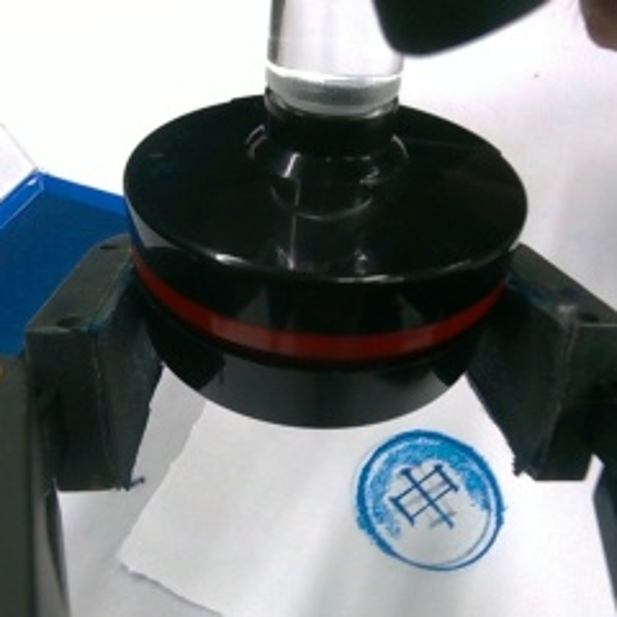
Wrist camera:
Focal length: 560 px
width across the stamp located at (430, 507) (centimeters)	4.0
